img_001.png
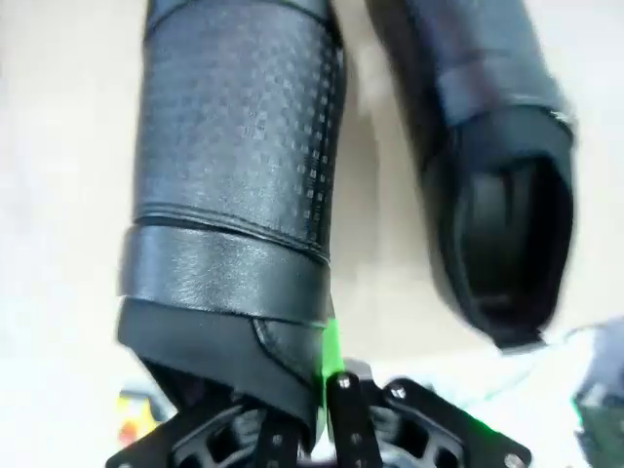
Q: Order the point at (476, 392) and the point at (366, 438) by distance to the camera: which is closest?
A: point at (366, 438)
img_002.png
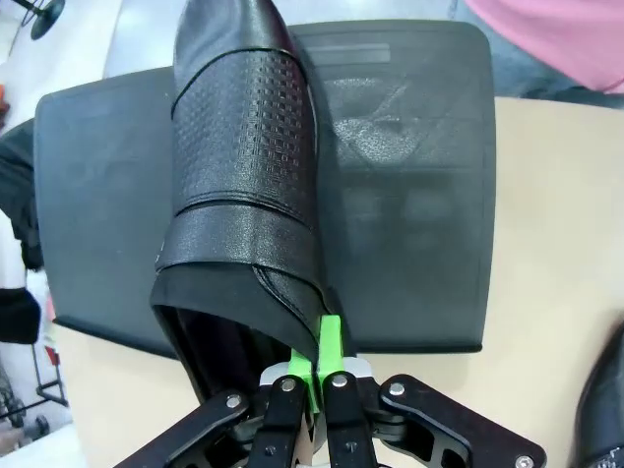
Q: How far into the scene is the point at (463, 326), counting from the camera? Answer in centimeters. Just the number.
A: 25.3
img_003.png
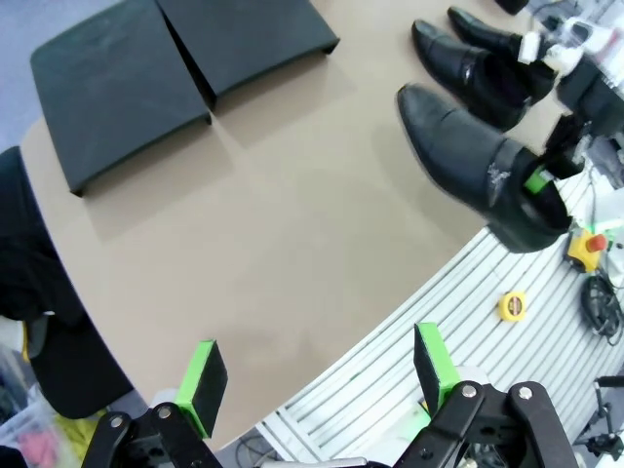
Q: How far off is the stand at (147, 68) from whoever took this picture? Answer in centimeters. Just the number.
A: 40.4
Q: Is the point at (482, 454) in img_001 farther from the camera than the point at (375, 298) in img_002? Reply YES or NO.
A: NO
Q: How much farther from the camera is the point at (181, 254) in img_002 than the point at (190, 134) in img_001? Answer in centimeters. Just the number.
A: 3.7
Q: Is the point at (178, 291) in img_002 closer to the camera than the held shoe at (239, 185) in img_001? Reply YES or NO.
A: NO
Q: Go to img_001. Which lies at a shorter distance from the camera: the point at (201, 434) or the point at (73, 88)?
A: point at (201, 434)
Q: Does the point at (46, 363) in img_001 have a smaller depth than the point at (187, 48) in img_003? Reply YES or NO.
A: YES
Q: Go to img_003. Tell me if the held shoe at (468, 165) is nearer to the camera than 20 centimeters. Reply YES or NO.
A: NO
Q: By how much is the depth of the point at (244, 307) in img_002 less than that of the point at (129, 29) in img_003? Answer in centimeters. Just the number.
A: 28.2
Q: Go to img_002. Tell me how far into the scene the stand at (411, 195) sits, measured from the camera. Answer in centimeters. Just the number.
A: 24.3
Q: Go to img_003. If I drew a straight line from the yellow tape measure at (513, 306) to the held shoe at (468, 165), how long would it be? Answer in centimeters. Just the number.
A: 39.0
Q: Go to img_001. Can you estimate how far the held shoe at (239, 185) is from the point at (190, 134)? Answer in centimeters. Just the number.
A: 2.0
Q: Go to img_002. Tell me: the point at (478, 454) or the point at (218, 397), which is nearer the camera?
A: point at (478, 454)
